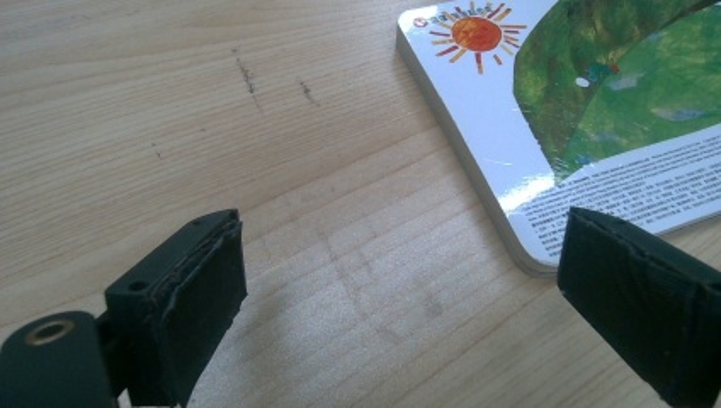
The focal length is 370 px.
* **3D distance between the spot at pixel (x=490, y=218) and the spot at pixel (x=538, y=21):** 4 inches
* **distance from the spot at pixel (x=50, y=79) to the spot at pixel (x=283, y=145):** 4 inches
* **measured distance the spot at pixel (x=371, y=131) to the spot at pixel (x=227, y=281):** 3 inches
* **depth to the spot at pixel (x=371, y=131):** 6 inches
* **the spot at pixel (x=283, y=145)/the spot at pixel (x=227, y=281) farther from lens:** the spot at pixel (x=283, y=145)
